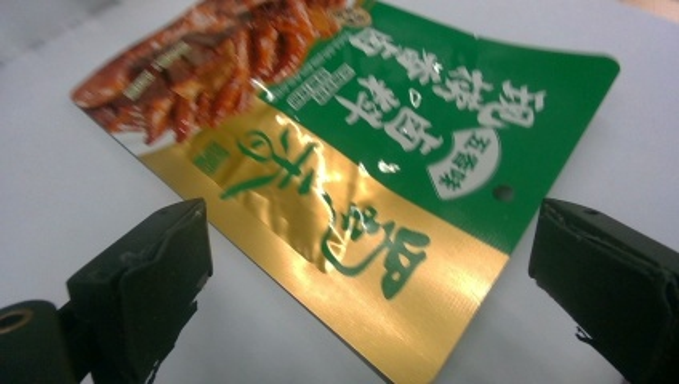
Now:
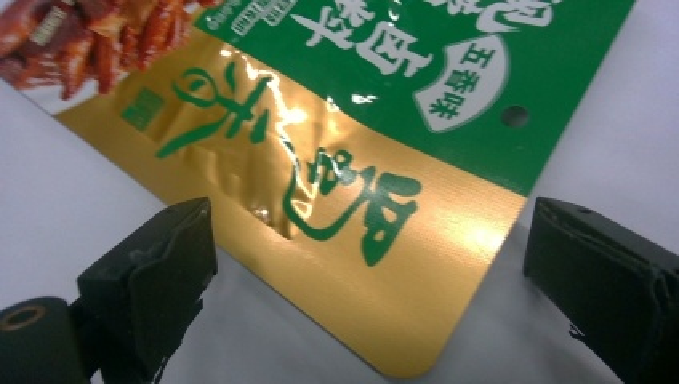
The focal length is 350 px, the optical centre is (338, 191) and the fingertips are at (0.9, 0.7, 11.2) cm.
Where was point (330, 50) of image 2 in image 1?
[364, 127]
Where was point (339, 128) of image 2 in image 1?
[367, 189]
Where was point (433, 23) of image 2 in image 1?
[444, 113]
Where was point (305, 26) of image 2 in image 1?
[345, 106]
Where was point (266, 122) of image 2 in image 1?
[311, 179]
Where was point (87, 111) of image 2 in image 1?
[165, 155]
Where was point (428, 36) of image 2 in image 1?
[440, 123]
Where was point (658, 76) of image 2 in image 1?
[613, 169]
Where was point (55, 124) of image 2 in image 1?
[137, 163]
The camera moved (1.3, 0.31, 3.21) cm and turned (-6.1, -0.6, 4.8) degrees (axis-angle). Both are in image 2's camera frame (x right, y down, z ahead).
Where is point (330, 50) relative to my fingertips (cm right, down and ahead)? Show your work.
In image 1: (364, 127)
Lens distortion: small
Without the rotation = (364, 127) rotated by (6.1, 0.6, -4.8) degrees = (361, 85)
Shift in y = 85 − 50 = 35 px
Pixels from centre = 85 − 191 = -106 px
Depth = (focal length × move down − pixels from centre × move ahead) ÷ shift = (350 × 0.31 − (-106) × 3.21) ÷ 35 = (108.5 − (-340.26)) ÷ 35 = 448.76 ÷ 35 = 12.8 cm
Right of the camera = (x − centre x) × depth ÷ focal length = (330 − 338) × 12.8 ÷ 350 = -0.3 cm
Down from the camera = (y − centre y) × depth ÷ focal length = (50 − 191) × 12.8 ÷ 350 = -5.2 cm
Offset = (right, down, depth) − fingertips = (-0.3, -5.2, 12.8) − (0.9, 0.7, 11.2) = (-1.2, -5.9, 1.6) cm
If I closed now, would that point be between the fingertips? no
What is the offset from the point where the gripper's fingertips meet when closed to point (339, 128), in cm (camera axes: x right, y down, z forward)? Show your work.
In image 1: (367, 189)
Lens distortion: small
Without the rotation = (367, 189) rotated by (6.1, 0.6, -4.8) degrees = (369, 149)
Shift in x = 369 − 339 = 30 px
Pixels from centre = 369 − 338 = 31 px
Depth = (focal length × move right − pixels from centre × move ahead) ÷ shift = (350 × 1.3 − 31 × 3.21) ÷ 30 = (455 − 99.51) ÷ 30 = 355.49 ÷ 30 = 11.8 cm
Right of the camera = (x − centre x) × depth ÷ focal length = (339 − 338) × 11.8 ÷ 350 = 0.0 cm
Down from the camera = (y − centre y) × depth ÷ focal length = (128 − 191) × 11.8 ÷ 350 = -2.1 cm
Offset = (right, down, depth) − fingertips = (0.0, -2.1, 11.8) − (0.9, 0.7, 11.2) = (-0.9, -2.8, 0.6) cm
If I closed now, would that point be between the fingertips? no
